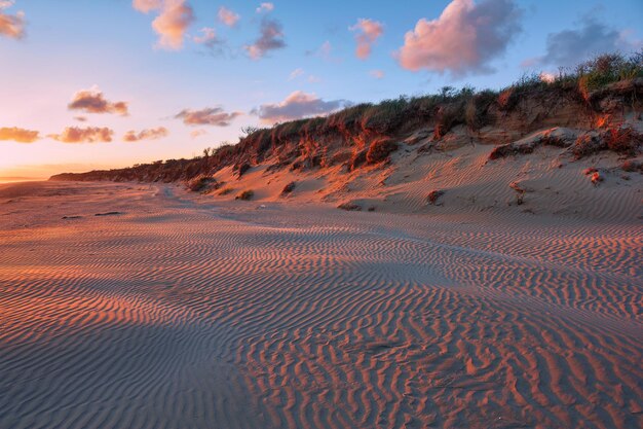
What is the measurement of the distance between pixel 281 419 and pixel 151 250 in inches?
287

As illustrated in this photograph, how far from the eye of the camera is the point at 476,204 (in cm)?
1462

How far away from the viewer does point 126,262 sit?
8227mm

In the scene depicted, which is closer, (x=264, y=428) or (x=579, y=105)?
(x=264, y=428)

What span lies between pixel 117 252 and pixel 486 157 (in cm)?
1469

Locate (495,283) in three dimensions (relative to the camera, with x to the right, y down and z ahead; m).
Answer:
(2.86, 1.13, 6.52)

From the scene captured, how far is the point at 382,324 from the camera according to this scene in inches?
195

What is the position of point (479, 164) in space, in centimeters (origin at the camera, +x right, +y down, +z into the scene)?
(680, -217, 1712)

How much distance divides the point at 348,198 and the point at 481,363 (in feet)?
48.7

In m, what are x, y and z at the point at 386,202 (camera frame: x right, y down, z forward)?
(2.73, -0.52, 16.59)

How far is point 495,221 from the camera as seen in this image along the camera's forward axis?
13.0 m

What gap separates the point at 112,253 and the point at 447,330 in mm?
7770

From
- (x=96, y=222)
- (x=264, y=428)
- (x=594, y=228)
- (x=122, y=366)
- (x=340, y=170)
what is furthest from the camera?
(x=340, y=170)

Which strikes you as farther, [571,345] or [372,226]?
[372,226]

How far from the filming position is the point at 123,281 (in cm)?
680

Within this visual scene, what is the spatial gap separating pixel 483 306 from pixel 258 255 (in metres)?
4.92

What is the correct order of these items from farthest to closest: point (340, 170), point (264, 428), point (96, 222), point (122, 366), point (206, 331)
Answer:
point (340, 170) → point (96, 222) → point (206, 331) → point (122, 366) → point (264, 428)

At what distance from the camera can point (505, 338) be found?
4355 mm

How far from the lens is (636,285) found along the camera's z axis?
6402 mm

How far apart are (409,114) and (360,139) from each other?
10.9ft

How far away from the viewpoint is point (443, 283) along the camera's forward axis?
6492 mm

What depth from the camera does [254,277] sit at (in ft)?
23.1

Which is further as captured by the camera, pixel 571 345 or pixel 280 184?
pixel 280 184
